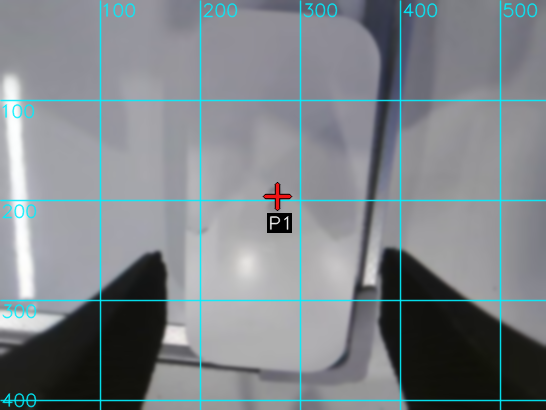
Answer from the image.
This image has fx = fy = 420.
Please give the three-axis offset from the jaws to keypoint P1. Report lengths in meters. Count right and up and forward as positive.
[+0.003, +0.011, +0.031]
